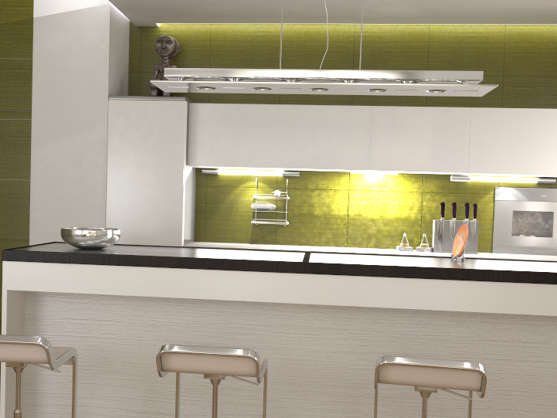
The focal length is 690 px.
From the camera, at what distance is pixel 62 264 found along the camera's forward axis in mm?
3265

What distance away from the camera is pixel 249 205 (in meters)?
5.03

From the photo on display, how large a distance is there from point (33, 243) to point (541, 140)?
3.47 m

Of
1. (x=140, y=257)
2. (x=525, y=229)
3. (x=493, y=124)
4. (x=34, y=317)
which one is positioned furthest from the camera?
(x=525, y=229)

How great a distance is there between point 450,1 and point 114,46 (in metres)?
2.24

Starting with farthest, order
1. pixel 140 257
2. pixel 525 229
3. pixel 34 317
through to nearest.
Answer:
pixel 525 229, pixel 34 317, pixel 140 257

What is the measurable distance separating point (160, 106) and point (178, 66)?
584 millimetres

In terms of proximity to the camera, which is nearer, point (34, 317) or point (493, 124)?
point (34, 317)

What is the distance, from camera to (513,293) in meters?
3.13

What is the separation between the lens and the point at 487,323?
3343 millimetres

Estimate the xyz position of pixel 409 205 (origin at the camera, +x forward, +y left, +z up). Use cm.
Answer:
(496, -94, 3)

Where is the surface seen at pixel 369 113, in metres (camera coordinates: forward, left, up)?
(4.63, -0.61, 0.63)

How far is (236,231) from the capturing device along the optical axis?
503 cm

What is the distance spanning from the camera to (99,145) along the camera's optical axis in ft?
15.1

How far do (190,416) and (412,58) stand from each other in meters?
2.95

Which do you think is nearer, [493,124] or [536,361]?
[536,361]

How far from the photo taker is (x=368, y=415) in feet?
11.1

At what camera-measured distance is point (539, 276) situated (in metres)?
3.12

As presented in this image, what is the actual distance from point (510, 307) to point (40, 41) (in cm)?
345

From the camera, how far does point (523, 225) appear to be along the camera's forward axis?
16.1ft

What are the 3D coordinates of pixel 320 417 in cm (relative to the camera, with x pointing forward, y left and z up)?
(340, -21, -104)

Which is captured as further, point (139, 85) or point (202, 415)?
point (139, 85)

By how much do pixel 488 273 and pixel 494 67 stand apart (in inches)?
88.8
